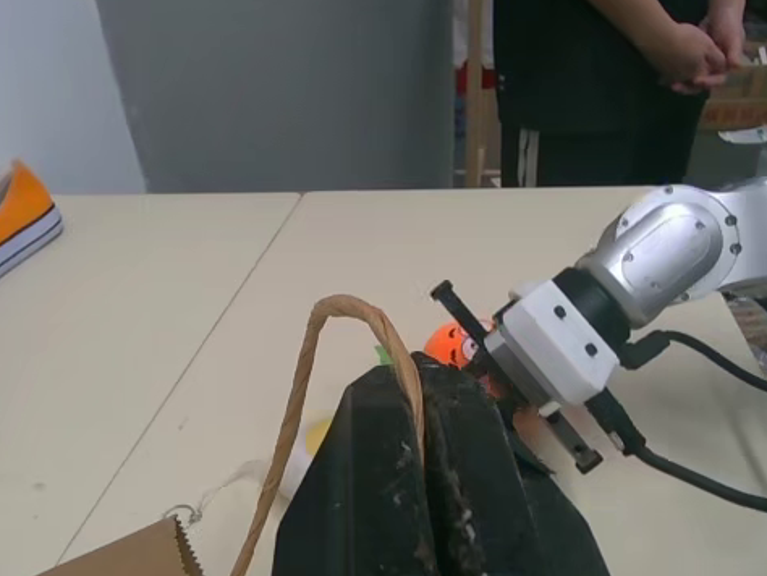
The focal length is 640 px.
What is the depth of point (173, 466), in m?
0.375
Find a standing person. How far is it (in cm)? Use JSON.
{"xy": [617, 41], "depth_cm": 85.5}
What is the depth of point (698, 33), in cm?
82.9
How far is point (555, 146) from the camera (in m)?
0.941
